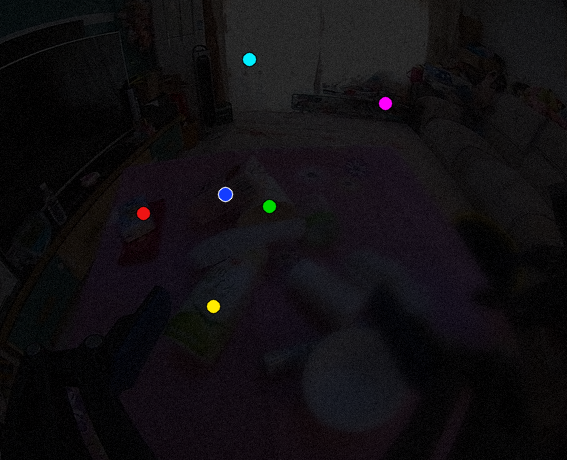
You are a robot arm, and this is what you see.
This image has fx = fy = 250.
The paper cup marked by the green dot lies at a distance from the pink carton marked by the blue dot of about 6.2 centimeters.
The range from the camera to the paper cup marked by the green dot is 31.2 centimeters.
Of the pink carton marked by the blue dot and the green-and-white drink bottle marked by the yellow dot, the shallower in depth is the green-and-white drink bottle.
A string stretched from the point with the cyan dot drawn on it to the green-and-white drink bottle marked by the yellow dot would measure 286.5 centimeters.
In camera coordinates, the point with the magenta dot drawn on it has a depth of 220.7 centimeters.
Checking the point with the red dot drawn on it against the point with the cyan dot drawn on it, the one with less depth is the point with the red dot drawn on it.
